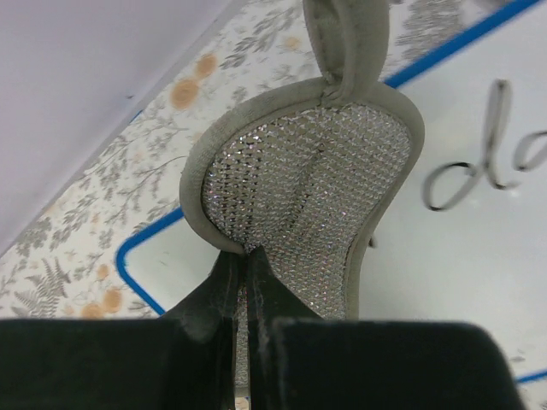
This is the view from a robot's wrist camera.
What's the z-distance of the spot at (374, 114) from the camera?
Somewhere near 115 millimeters.
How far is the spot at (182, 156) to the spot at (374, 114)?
Straight line: 324 millimeters.
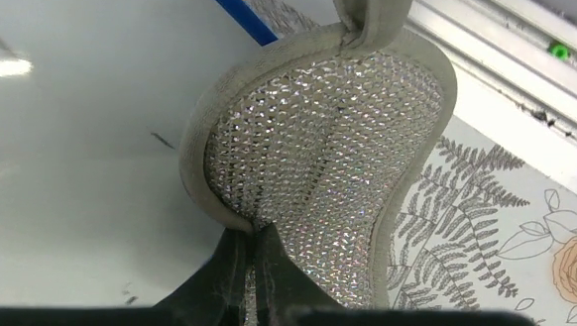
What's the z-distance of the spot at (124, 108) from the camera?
Somewhere near 140 millimeters.
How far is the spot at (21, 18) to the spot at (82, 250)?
Straight line: 93 millimeters.
